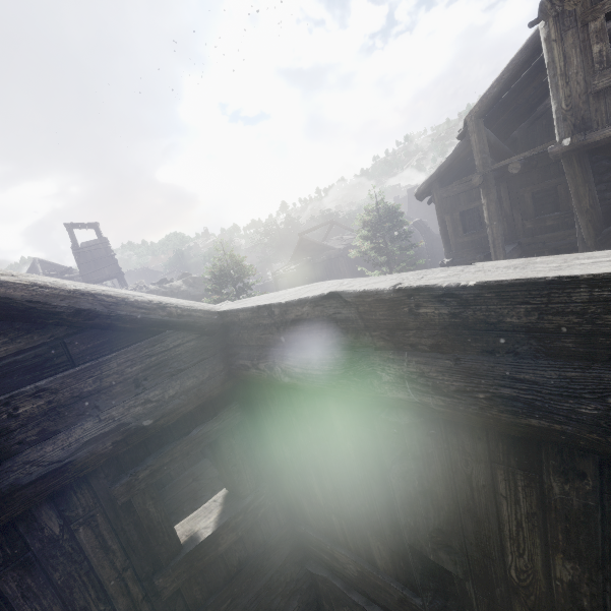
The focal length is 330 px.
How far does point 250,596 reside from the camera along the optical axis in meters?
3.74

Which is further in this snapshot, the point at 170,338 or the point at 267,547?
the point at 267,547

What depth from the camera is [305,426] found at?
306 cm

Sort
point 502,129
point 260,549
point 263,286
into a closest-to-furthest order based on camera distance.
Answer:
point 260,549, point 502,129, point 263,286

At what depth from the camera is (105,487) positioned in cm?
268

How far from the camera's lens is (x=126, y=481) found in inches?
106

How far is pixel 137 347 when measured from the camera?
9.01 feet

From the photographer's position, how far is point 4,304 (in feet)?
7.24

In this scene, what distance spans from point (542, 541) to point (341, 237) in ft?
110

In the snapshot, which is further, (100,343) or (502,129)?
(502,129)

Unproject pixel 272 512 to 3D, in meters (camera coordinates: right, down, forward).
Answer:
(-0.41, 2.56, 4.00)

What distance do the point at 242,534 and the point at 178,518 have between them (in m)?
2.47

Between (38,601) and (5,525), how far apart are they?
717 millimetres

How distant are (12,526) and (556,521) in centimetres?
347

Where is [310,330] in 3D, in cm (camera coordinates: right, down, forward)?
(3, 18, 231)

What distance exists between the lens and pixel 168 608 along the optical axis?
10.4 feet

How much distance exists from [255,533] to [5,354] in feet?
10.5

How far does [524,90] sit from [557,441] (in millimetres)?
13289

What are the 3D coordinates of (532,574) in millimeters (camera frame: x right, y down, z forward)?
(1372, 1636, 1992)

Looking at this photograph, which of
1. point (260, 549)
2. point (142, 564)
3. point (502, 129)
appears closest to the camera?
point (142, 564)

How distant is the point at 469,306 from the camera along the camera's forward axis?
59.9 inches

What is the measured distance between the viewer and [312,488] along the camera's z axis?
349 cm

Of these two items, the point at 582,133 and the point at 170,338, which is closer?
the point at 170,338
